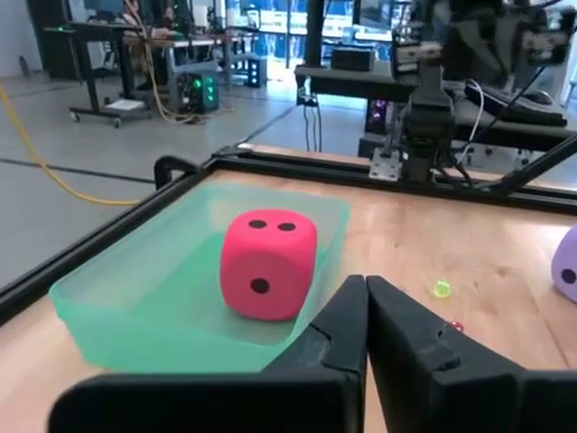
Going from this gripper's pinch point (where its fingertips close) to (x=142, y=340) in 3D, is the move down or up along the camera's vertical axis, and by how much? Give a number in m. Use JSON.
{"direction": "down", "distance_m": 0.070}

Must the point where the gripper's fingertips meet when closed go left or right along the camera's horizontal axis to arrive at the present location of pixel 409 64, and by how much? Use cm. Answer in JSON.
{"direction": "right", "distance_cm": 10.9}

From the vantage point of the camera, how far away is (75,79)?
6059mm

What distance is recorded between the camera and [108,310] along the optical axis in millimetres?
286

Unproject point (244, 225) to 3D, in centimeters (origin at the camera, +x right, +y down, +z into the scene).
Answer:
(-3.8, 0.8, 35.7)

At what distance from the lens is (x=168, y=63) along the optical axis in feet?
15.666

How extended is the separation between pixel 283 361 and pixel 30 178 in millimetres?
3515

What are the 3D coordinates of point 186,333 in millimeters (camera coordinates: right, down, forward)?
(-66, 78, 265)

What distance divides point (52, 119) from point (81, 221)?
2670 millimetres

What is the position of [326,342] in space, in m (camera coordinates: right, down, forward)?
(0.007, 0.022, 0.068)

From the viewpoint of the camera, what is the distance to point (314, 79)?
3.630ft

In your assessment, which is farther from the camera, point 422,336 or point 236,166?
point 236,166

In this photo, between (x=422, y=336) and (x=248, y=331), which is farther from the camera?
(x=248, y=331)

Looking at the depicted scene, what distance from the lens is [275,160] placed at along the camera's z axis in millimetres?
756

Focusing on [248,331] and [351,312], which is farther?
[248,331]

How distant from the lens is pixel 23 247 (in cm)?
218.4

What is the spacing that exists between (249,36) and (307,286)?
216.81 inches

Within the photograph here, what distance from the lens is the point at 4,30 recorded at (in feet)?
18.053

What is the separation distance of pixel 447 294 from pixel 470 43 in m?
0.257

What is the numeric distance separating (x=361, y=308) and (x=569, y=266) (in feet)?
1.386

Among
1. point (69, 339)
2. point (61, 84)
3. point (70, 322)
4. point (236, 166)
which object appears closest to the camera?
point (70, 322)

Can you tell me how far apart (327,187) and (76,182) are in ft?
9.285

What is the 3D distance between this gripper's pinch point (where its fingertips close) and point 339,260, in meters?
0.358

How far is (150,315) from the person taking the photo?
1.235ft

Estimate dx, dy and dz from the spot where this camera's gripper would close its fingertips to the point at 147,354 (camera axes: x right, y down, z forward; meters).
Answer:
(-0.125, 0.082, 0.189)

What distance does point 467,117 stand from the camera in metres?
0.973

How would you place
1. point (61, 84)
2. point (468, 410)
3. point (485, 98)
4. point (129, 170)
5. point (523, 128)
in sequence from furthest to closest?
point (61, 84)
point (129, 170)
point (485, 98)
point (523, 128)
point (468, 410)
